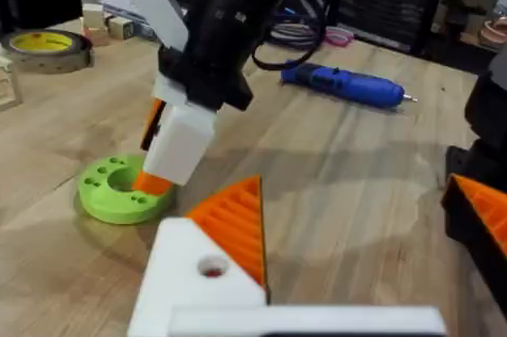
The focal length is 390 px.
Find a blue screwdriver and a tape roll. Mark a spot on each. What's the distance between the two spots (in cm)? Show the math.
Blue screwdriver: pixel (370, 90), depth ~ 62.4 cm
Tape roll: pixel (48, 51), depth ~ 55.0 cm
Difference across the image ~ 47.8 cm
Depth difference = 62.4 - 55.0 = 7.4 cm
Distance = sqrt(difference across the image**2 + depth difference**2) = sqrt(47.8**2 + 7.4**2) = 48.4 cm
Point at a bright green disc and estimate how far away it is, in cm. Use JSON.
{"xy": [122, 206], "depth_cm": 35.3}
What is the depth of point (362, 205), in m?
0.44
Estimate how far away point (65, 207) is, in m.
0.36
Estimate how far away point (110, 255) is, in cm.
33.2
